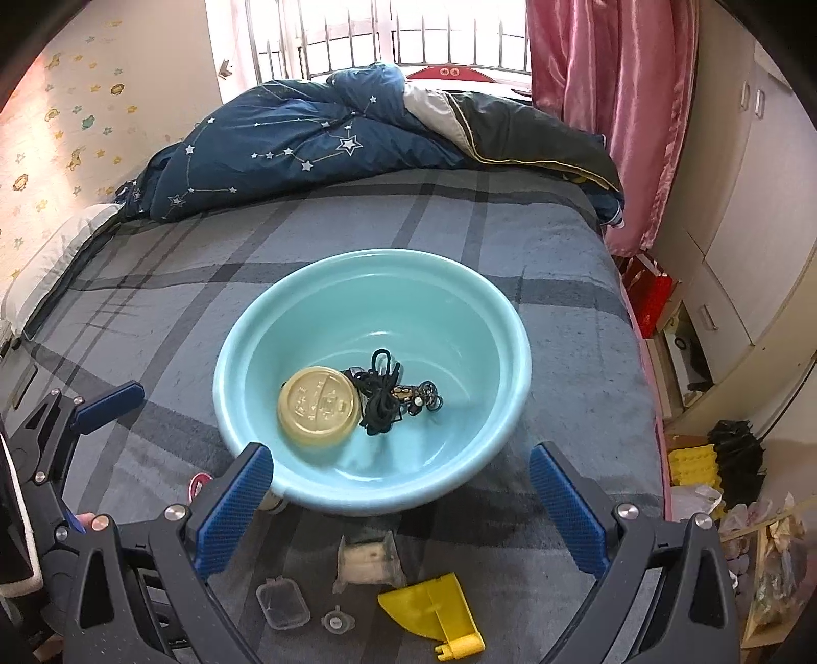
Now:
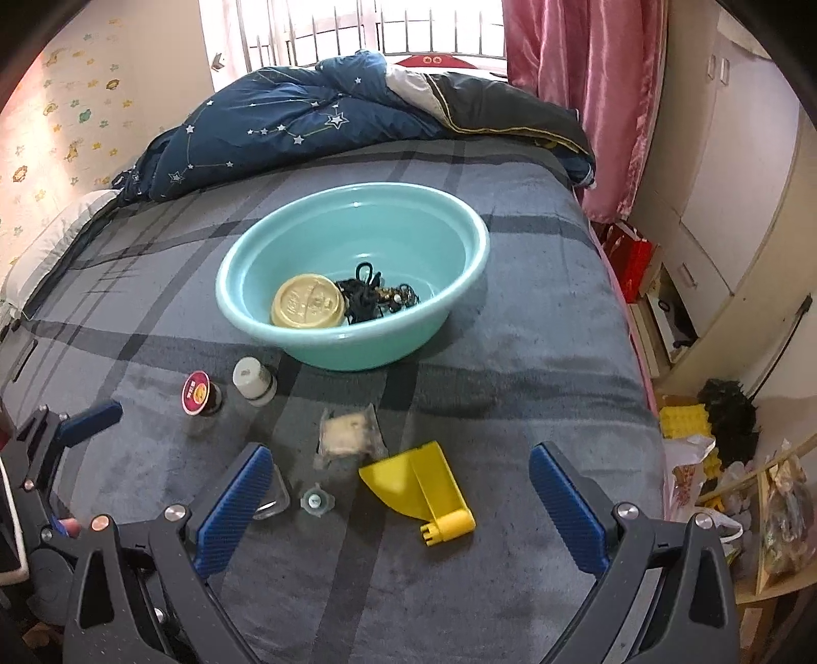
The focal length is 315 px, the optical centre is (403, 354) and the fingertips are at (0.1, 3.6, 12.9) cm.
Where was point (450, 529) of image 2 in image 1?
[462, 651]
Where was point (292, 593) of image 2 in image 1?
out of view
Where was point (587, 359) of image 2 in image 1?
[614, 479]
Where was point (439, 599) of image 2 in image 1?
out of view
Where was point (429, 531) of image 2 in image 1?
[443, 653]
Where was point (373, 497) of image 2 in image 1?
[390, 621]
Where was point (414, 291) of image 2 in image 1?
[437, 391]
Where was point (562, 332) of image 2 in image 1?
[593, 447]
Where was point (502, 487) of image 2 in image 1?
[513, 613]
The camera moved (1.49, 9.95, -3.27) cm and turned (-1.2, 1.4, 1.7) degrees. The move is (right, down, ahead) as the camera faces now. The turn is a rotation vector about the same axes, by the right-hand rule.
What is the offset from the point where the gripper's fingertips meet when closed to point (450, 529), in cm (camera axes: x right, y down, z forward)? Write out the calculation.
In image 1: (462, 651)
Lens distortion: too large to triangulate
Depth ≈ 19.0 cm
Right of the camera ≈ 3.2 cm
Down from the camera ≈ 11.9 cm
Offset = (right, down, depth) - fingertips = (3.2, 11.9, 19.0) - (0.1, 3.6, 12.9) = (3.1, 8.3, 6.1) cm
Between the fingers? no
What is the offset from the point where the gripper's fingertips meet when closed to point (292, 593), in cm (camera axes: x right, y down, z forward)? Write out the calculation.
In image 1: out of view, so can't triangulate
Depth ≈ 17.4 cm
Right of the camera ≈ -8.3 cm
Down from the camera ≈ 17.9 cm
Offset = (right, down, depth) - fingertips = (-8.3, 17.9, 17.4) - (0.1, 3.6, 12.9) = (-8.4, 14.3, 4.5) cm
Between the fingers? no
